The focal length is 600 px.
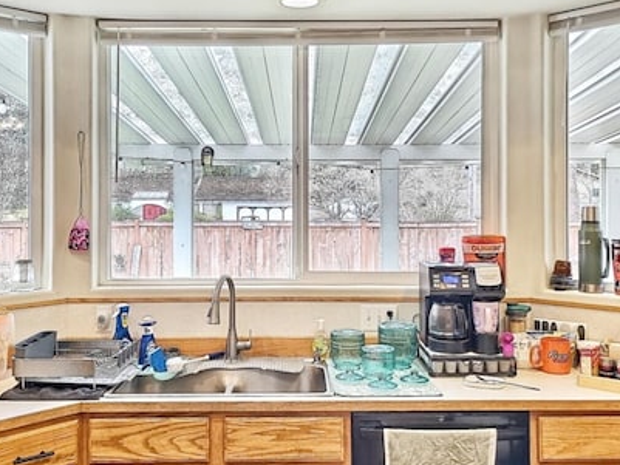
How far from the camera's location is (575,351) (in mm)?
2326

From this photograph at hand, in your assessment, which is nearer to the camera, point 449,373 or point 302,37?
point 449,373

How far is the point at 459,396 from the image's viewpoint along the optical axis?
1995 mm

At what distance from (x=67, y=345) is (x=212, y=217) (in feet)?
2.66

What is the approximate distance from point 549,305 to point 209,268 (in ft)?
4.79

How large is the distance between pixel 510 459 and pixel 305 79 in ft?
5.66

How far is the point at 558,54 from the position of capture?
8.37 feet

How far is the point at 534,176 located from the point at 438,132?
456 millimetres

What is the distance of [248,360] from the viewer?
97.2 inches

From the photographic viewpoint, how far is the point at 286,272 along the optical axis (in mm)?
2724

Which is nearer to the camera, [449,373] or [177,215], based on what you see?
[449,373]

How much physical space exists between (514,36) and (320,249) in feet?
4.10

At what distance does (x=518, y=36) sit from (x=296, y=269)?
1401 mm

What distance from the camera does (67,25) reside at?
2531 millimetres

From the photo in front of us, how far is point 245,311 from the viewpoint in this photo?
2.56 m

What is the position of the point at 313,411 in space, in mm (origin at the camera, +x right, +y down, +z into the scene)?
(9, 575, 1961)

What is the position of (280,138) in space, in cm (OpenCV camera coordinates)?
(-13, -43, 272)

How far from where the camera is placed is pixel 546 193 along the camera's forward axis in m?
2.56

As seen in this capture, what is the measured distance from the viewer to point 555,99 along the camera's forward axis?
256cm

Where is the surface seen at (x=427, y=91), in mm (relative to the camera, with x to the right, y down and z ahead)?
(538, -646, 2735)
